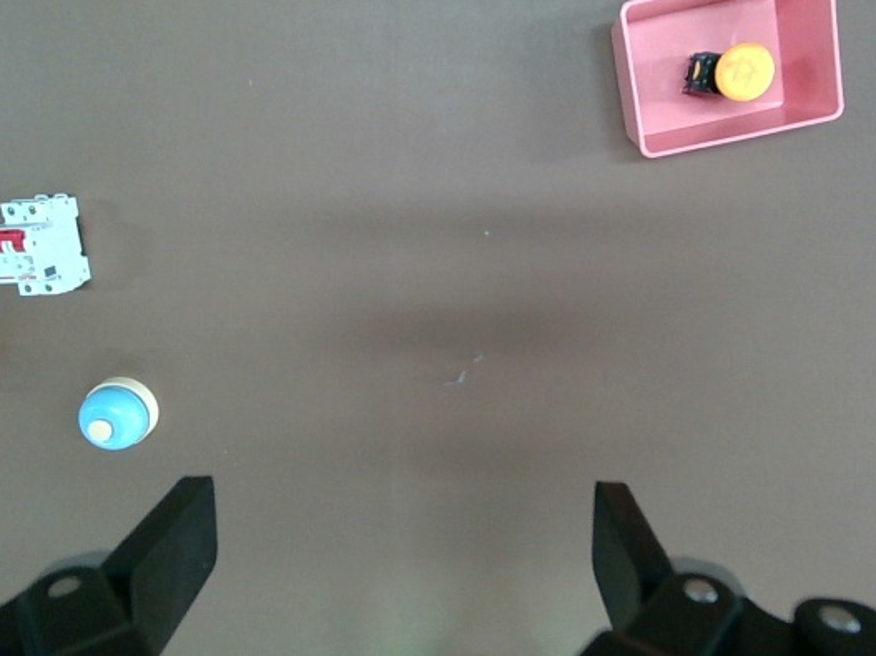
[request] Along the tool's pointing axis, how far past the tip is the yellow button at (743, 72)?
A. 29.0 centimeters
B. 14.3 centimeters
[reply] A
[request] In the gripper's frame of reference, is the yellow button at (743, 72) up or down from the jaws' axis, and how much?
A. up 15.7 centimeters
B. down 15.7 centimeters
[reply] A
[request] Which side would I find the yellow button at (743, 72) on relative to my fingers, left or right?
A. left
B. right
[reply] B
